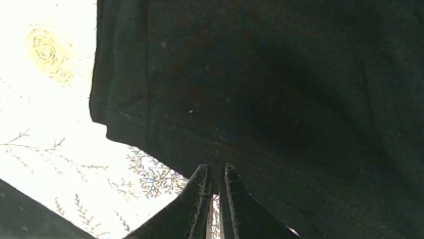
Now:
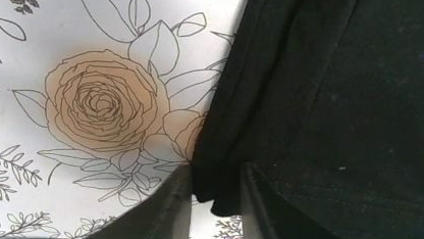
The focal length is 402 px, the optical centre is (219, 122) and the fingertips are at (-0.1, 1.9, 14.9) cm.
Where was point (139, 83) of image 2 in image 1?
[62, 38]
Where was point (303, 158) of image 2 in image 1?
[162, 100]
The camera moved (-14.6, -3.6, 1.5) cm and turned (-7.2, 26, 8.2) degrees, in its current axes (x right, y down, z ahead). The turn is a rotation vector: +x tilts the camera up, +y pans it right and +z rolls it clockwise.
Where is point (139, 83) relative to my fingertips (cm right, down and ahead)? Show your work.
Match in image 1: (62, 38)
Lens distortion: small
With the camera's turn undone = (62, 38) rotated by (7.2, -26, -8.2) degrees = (-254, -11)
Parallax in x = -254 − 139 = -393 px
Pixels from centre = -254 − 219 = -473 px
Depth = (focal length × move right − pixels from centre × move ahead) / parallax = (402 × (-14.6) − (-473) × 1.5) / (-393) = (-5869.2 − (-709.5)) / (-393) = -5159.7 / (-393) = 13.1 cm
Right of the camera = (x − centre x) × depth / focal length = (139 − 219) × 13.1 / 402 = -2.6 cm
Down from the camera = (y − centre y) × depth / focal length = (83 − 122) × 13.1 / 402 = -1.3 cm
Offset = (right, down, depth) − fingertips = (-2.6, -1.3, 13.1) − (-0.1, 1.9, 14.9) = (-2.5, -3.2, -1.8) cm
Between the fingers? no
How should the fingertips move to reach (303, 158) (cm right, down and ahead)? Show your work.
Match in image 1: (162, 100)
Lens distortion: small
With the camera's turn undone = (162, 100) rotated by (7.2, -26, -8.2) degrees = (-63, 64)
Parallax in x = -63 − 303 = -366 px
Pixels from centre = -63 − 219 = -282 px
Depth = (focal length × move right − pixels from centre × move ahead) / parallax = (402 × (-14.6) − (-282) × 1.5) / (-366) = (-5869.2 − (-423)) / (-366) = -5446.2 / (-366) = 14.9 cm
Right of the camera = (x − centre x) × depth / focal length = (303 − 219) × 14.9 / 402 = 3.1 cm
Down from the camera = (y − centre y) × depth / focal length = (158 − 122) × 14.9 / 402 = 1.3 cm
Offset = (right, down, depth) − fingertips = (3.1, 1.3, 14.9) − (-0.1, 1.9, 14.9) = (3.2, -0.6, 0.0) cm
Between the fingers? maybe
